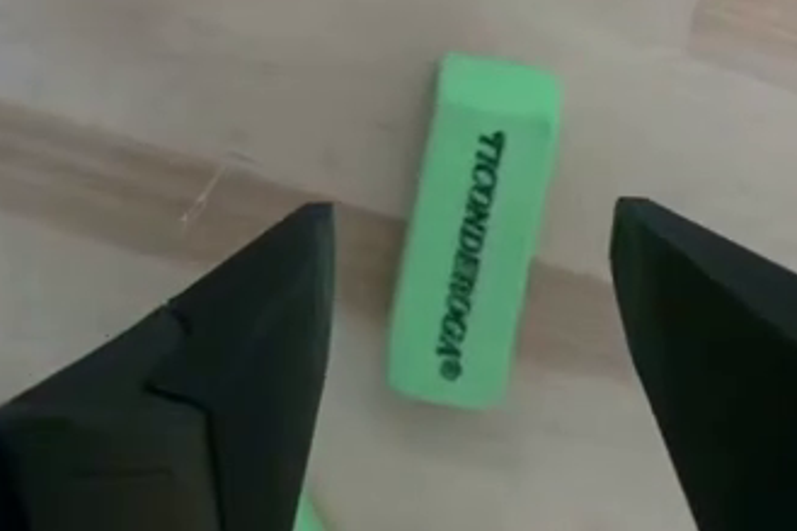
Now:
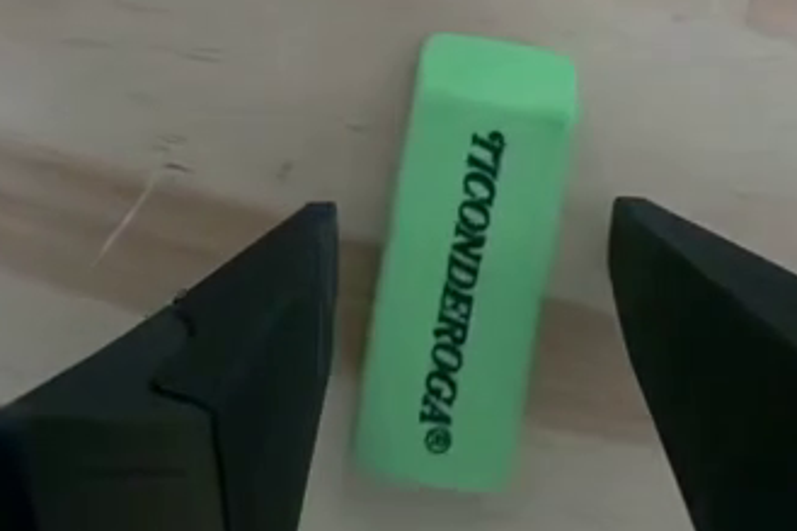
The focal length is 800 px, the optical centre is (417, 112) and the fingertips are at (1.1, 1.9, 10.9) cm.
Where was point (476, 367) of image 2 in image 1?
[481, 312]
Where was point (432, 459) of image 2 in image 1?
[445, 384]
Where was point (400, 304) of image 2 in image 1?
[421, 265]
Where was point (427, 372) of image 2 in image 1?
[443, 316]
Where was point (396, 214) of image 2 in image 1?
[419, 195]
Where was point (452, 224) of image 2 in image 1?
[463, 203]
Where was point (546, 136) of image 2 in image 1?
[537, 137]
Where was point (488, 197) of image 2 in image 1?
[491, 183]
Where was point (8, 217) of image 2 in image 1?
[105, 196]
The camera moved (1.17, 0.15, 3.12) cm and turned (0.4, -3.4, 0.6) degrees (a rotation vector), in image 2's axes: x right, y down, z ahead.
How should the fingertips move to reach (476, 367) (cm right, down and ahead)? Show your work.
In image 1: (481, 312)
Lens distortion: small
With the camera's turn undone = (481, 312) rotated by (-0.4, 3.4, -0.6) degrees = (531, 318)
Shift in x = 531 - 476 = 55 px
Pixels from centre = 531 - 417 = 114 px
Depth = (focal length * move right - pixels from centre * move ahead) / shift = (800 * 1.17 - 114 * 3.12) / 55 = (936 - 355.68) / 55 = 580.32 / 55 = 10.6 cm
Right of the camera = (x - centre x) * depth / focal length = (476 - 417) * 10.6 / 800 = 0.8 cm
Down from the camera = (y - centre y) * depth / focal length = (367 - 112) * 10.6 / 800 = 3.4 cm
From the fingertips = (right, down, depth) - fingertips = (0.8, 3.4, 10.6) - (1.1, 1.9, 10.9) = (-0.3, 1.5, -0.3) cm
Would closing now pinch that exact spot? maybe
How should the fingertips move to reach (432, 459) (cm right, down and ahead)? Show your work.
In image 1: (445, 384)
Lens distortion: small
With the camera's turn undone = (445, 384) rotated by (-0.4, 3.4, -0.6) degrees = (496, 391)
Shift in y = 391 - 459 = -68 px
Pixels from centre = 391 - 112 = 279 px
Depth = (focal length * move down - pixels from centre * move ahead) / shift = (800 * 0.15 - 279 * 3.12) / (-68) = (120 - 870.48) / (-68) = -750.48 / (-68) = 11.0 cm
Right of the camera = (x - centre x) * depth / focal length = (432 - 417) * 11.0 / 800 = 0.2 cm
Down from the camera = (y - centre y) * depth / focal length = (459 - 112) * 11.0 / 800 = 4.8 cm
From the fingertips = (right, down, depth) - fingertips = (0.2, 4.8, 11.0) - (1.1, 1.9, 10.9) = (-0.9, 2.9, 0.1) cm
Would closing now pinch that exact spot? no
